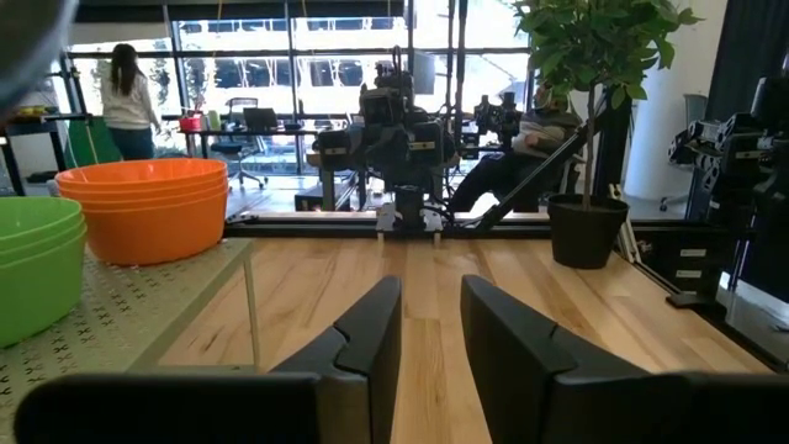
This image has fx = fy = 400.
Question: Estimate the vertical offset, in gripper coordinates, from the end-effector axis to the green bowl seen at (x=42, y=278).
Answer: For the arm to point straight at the green bowl seen at (x=42, y=278), its up/down shift in the end effector's frame is 3.9 cm down.

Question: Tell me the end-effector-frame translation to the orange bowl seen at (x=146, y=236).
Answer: Shift 19.3 cm left, 4.9 cm down and 17.0 cm forward.

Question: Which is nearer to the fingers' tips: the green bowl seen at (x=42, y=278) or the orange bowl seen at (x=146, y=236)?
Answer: My pick is the green bowl.

